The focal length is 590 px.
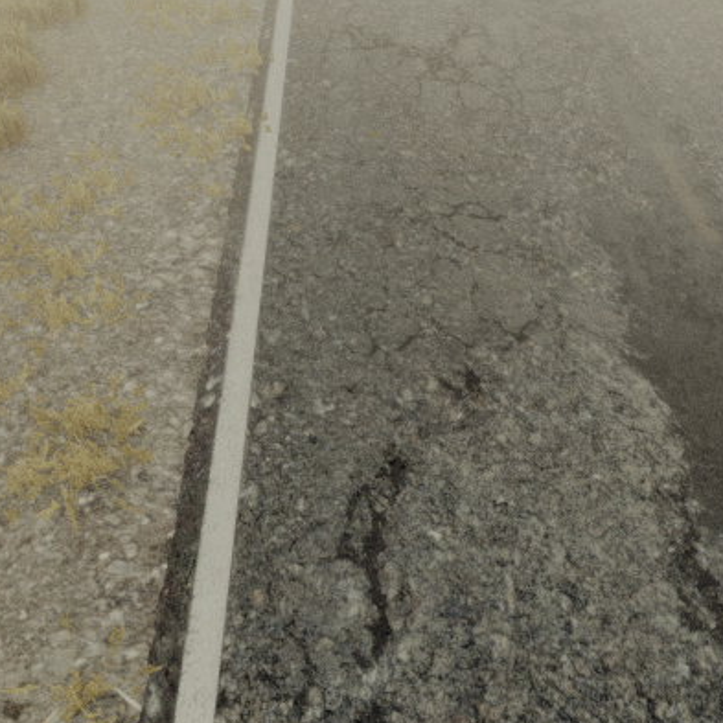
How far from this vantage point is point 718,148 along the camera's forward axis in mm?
5969

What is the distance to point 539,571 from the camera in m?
2.88

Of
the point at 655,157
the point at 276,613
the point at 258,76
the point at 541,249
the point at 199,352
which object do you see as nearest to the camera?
the point at 276,613

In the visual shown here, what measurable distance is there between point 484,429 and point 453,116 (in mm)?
3596

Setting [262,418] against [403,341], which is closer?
[262,418]

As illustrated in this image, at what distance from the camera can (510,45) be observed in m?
7.00

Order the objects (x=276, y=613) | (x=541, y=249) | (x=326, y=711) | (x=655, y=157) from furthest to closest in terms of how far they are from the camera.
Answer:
(x=655, y=157) > (x=541, y=249) > (x=276, y=613) > (x=326, y=711)

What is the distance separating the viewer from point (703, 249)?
189 inches

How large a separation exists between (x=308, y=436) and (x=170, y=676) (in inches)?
54.8

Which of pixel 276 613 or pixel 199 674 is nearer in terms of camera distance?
pixel 199 674

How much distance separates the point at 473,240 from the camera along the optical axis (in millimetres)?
4615

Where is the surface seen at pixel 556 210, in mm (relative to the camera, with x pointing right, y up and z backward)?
(1589, 1199, -4954)

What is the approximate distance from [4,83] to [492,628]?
19.9 feet

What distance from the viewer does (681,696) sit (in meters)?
2.53

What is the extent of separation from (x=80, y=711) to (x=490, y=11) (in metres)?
8.15

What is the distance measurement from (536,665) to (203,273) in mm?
3304

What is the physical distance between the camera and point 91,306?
13.2ft

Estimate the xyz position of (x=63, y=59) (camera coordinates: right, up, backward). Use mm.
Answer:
(-2965, 2956, -6199)

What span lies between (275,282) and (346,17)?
177 inches

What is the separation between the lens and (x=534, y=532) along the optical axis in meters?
3.02

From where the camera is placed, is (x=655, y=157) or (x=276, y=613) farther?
(x=655, y=157)

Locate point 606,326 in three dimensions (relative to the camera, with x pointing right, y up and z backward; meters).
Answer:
(1.68, 0.22, -4.10)

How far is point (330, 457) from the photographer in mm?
3245
